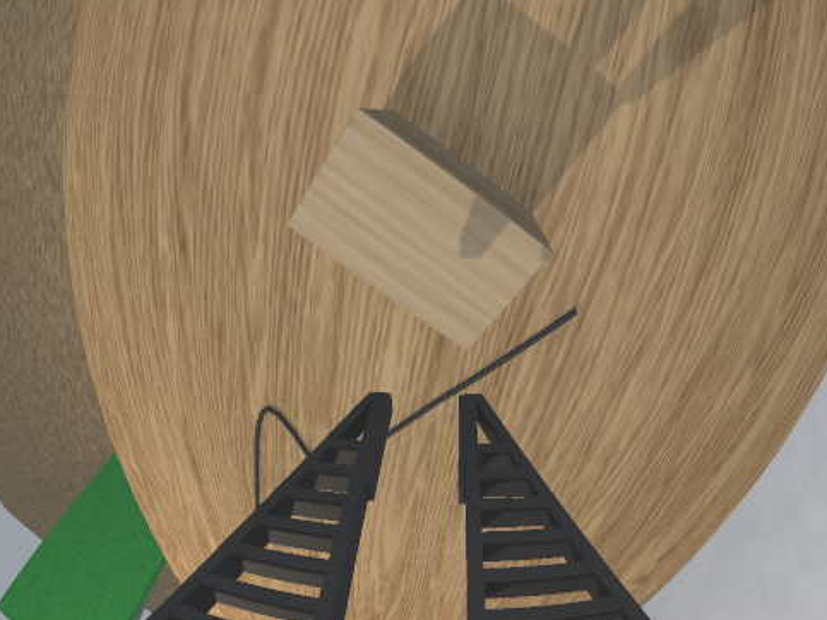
move needed by the fingertips to reach the block at column 420, row 225, gripper frame Answer: 0.3 centimetres left, then 3.9 centimetres up, then 3.4 centimetres forward.
sideways and vertical correction to aim the gripper at point column 338, row 172? Answer: 2.8 centimetres left, then 5.6 centimetres up.
Along the approach axis only, how far from the fingertips to point column 552, row 309? Answer: 8.8 centimetres.
What is the projected distance from the fingertips to point column 338, row 172 along the approach direction? Answer: 3.5 centimetres.
How far is point column 552, row 309 laterally from where the fingertips are? Answer: 5.2 centimetres right.
